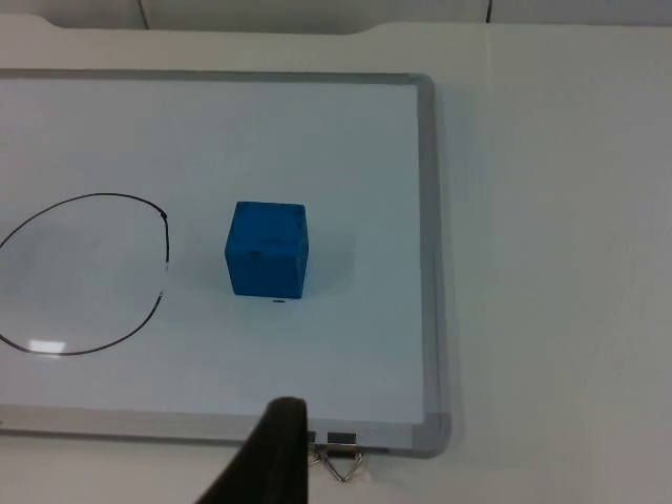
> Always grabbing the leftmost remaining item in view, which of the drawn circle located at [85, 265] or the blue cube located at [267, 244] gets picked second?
the blue cube
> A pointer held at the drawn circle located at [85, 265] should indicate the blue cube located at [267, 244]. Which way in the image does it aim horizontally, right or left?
right
